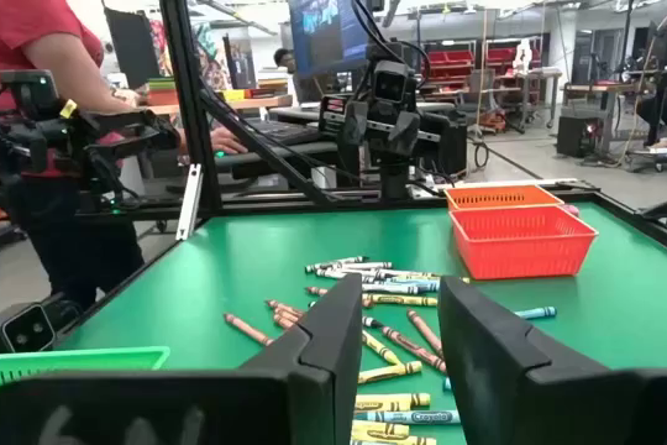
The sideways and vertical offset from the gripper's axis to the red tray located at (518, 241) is 19 centimetres to the right and 14 centimetres down.
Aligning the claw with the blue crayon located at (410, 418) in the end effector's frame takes 3 centimetres to the right and 19 centimetres down.
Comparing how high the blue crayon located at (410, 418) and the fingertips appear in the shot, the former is lower.
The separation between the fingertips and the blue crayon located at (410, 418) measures 23 centimetres.
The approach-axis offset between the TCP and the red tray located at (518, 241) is 37 centimetres.
